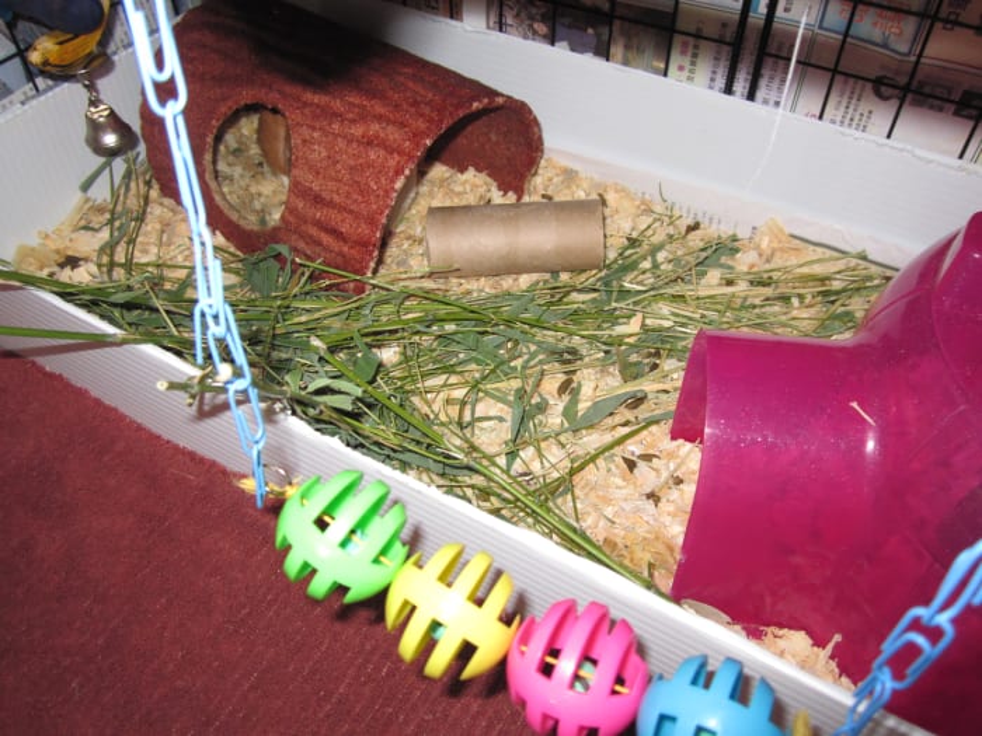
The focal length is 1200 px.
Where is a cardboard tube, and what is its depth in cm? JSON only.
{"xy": [515, 237], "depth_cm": 69.4}
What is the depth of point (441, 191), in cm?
77.3
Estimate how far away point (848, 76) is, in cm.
72.4
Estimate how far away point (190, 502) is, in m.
0.650
